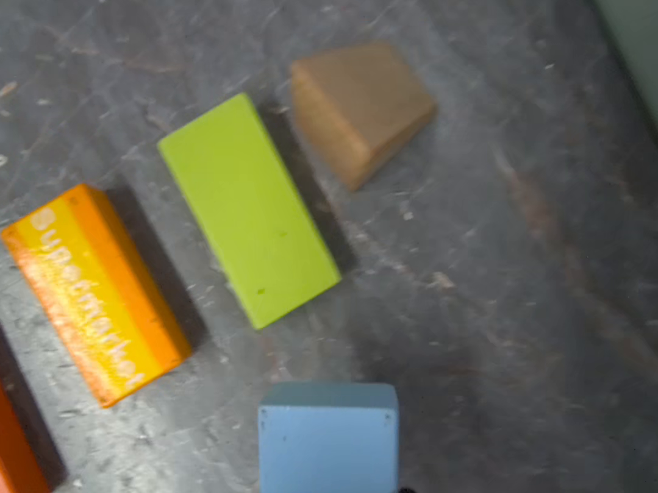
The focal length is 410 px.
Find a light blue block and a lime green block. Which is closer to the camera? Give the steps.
Light blue block: at (329, 441), depth ≈ 8.2 cm
Lime green block: at (223, 159), depth ≈ 12.0 cm
Depths: 8.2 < 12.0
Closer: light blue block
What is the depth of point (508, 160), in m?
0.140
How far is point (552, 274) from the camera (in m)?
0.142
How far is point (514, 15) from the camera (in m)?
0.139
